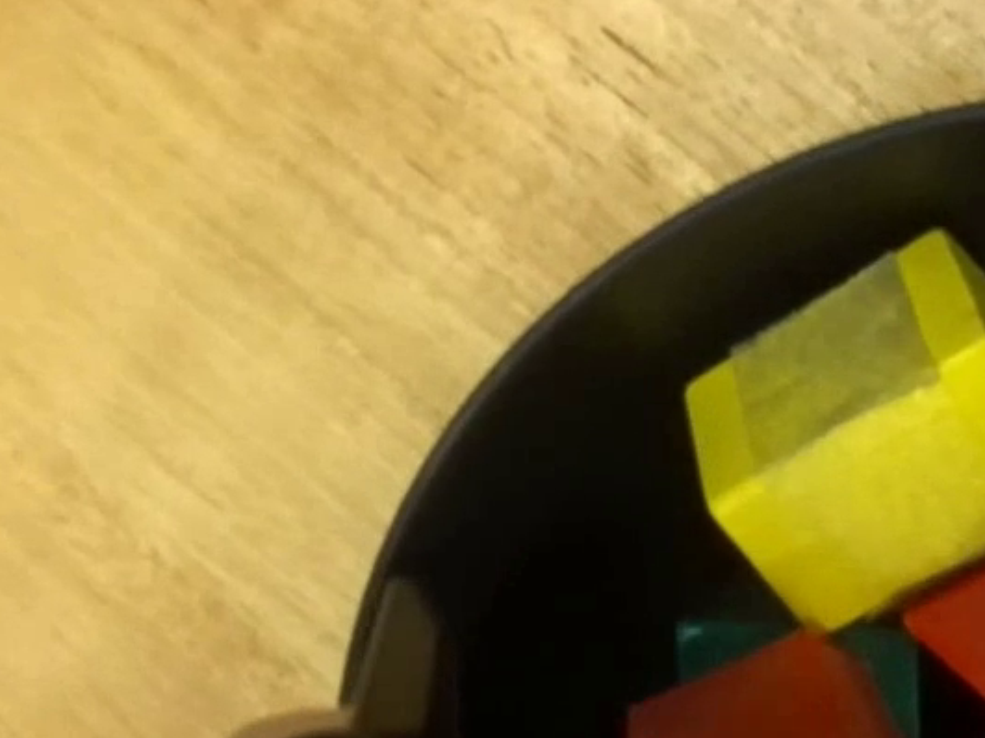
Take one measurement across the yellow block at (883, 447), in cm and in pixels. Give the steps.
True size ~ 3.8 cm
Edges: (797, 310), (959, 568)
Size in the image = sqrt((959 - 797)**2 + (568 - 310)**2) = 305 px
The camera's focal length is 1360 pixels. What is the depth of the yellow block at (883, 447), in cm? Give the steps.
Depth = focal length * true size / size in the image = 1360 * 3.8 / 305 = 16.9 cm
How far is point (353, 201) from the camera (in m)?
0.221
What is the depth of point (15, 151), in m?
0.233
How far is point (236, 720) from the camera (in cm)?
24.6
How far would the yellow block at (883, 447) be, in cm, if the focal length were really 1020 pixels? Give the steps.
Depth = focal length * true size / size in the image = 1020 * 3.8 / 305 = 12.7 cm
